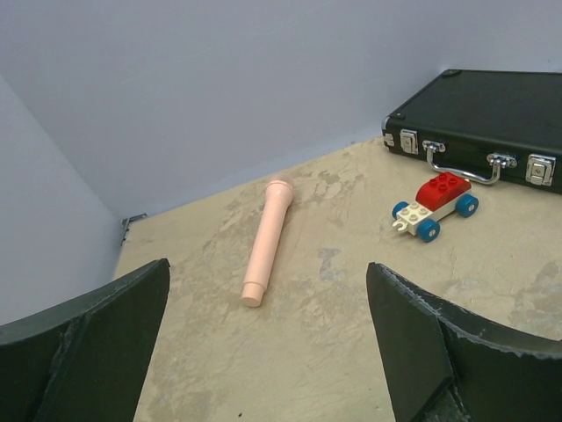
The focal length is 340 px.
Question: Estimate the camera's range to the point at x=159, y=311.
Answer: 13.4 cm

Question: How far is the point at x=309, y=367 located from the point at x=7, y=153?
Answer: 52.2 cm

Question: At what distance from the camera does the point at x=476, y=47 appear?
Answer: 61.3 cm

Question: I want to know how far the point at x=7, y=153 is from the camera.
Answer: 49.8 cm

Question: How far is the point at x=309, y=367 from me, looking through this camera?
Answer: 35.3 cm

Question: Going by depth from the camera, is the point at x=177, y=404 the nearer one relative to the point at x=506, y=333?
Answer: no

